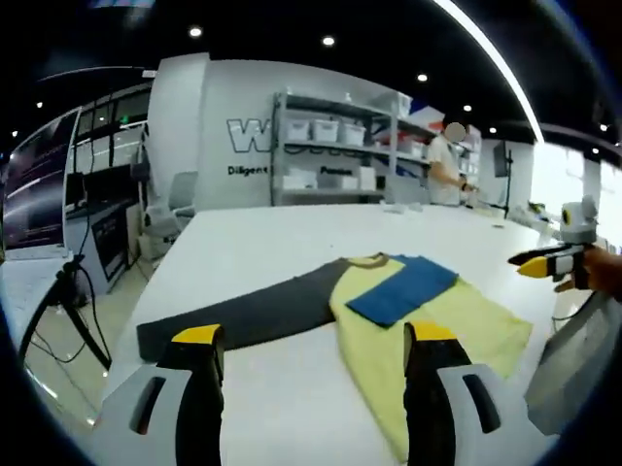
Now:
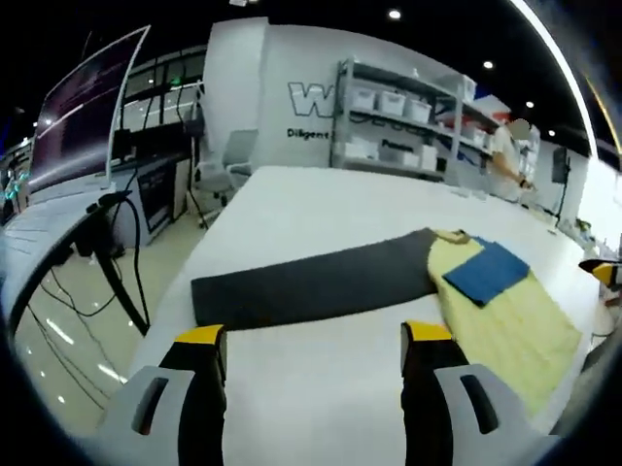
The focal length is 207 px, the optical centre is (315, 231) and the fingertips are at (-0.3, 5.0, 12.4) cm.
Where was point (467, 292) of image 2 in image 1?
[371, 316]
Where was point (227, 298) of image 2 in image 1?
[164, 340]
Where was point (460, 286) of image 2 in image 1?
[363, 312]
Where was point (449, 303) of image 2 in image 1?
[344, 331]
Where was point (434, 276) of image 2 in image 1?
[335, 306]
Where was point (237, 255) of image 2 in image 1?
[179, 299]
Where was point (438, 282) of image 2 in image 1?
[337, 312]
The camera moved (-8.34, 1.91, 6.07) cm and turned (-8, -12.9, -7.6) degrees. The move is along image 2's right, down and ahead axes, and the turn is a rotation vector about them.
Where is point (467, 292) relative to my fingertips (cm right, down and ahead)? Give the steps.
Same point in image 1: (371, 316)
Lens distortion: too large to triangulate
Depth: about 23.2 cm
Right of the camera: about 22.3 cm
Down from the camera: about 8.9 cm
Offset = (right, down, depth) - fingertips = (22.3, 8.9, 23.2) - (-0.3, 5.0, 12.4) = (22.6, 3.9, 10.8) cm
Between the fingers? no
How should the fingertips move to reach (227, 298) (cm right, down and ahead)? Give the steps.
Same point in image 1: (164, 340)
Lens distortion: too large to triangulate
Depth: about 21.4 cm
Right of the camera: about -10.1 cm
Down from the camera: about 7.7 cm
Offset = (right, down, depth) - fingertips = (-10.1, 7.7, 21.4) - (-0.3, 5.0, 12.4) = (-9.8, 2.7, 9.0) cm
Between the fingers? no
